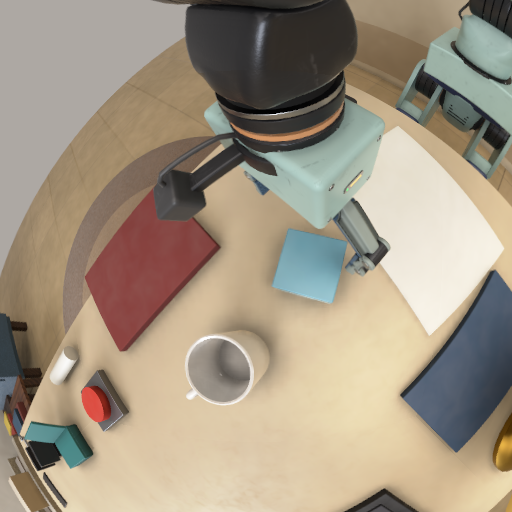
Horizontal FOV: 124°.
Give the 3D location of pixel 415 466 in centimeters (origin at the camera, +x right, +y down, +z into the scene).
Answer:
(26.0, 34.3, 21.1)

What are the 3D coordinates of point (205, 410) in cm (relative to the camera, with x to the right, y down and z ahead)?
(-8.3, 25.4, 32.7)

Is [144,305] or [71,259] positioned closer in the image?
[144,305]

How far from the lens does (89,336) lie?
0.42m

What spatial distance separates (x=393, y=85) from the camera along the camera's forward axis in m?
1.21

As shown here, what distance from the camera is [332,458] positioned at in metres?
0.26

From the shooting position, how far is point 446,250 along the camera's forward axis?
282 mm

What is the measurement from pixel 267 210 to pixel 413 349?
1.023ft

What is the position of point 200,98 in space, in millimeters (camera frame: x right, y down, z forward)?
(-459, -1303, 1625)

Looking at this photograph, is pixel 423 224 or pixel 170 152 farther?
pixel 170 152

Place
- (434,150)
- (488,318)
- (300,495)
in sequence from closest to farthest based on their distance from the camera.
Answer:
(488,318)
(300,495)
(434,150)

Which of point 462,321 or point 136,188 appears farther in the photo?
point 136,188

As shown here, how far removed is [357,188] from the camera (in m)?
0.14

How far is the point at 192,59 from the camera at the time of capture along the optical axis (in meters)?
0.08

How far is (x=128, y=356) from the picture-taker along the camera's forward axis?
1.266 feet

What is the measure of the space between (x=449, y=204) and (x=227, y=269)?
15.21 inches

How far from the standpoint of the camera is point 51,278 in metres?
1.69

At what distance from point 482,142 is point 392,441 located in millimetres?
1798

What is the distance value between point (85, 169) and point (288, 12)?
8.797 feet

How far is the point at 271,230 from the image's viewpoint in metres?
0.37

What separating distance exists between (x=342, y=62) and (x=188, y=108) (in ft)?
6.62

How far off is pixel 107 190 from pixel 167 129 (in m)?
0.70

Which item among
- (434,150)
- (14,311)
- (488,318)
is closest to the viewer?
(488,318)
